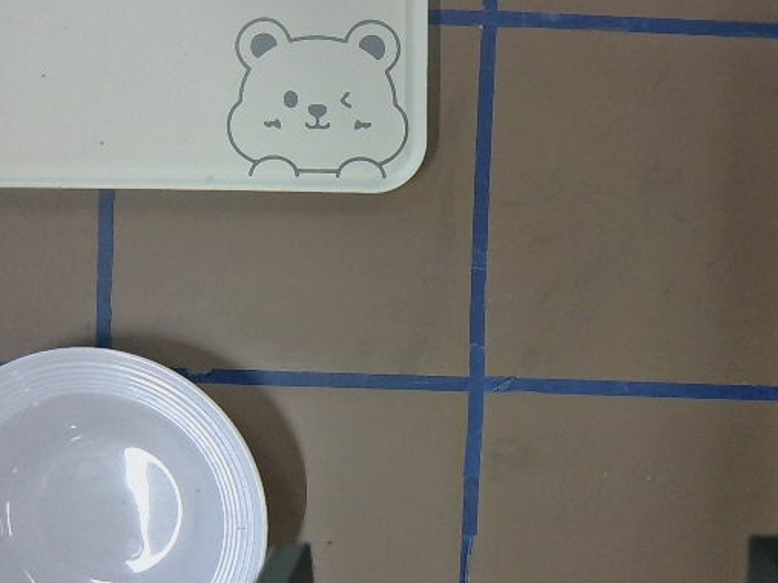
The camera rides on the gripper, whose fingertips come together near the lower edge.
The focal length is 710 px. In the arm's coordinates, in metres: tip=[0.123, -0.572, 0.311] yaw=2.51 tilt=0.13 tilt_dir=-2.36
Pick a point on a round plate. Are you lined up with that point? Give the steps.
Round plate: pixel (123, 522)
Going straight down, the gripper lands at: (483, 395)
Offset right in the image ≈ -0.239 m
Offset up in the image ≈ -0.078 m
Image right, in the arm's axes = (cos(yaw), sin(yaw)) = (cos(2.51), sin(2.51)) = (-0.807, 0.590)
Image up, in the arm's axes = (-sin(yaw), cos(yaw)) = (-0.590, -0.807)
Move = offset right × image right + offset up × image up = -0.239 × (-0.807, 0.590) + (-0.078) × (-0.590, -0.807) = (0.239, -0.078) m
Target = tip + move = (0.123, -0.572) + (0.239, -0.078) = (0.362, -0.650) m
Length of the move = √(0.239² + (-0.078)²) = 0.251 m
Lined up (within 0.02 m)? 0.251 ≥ 0.02, so no
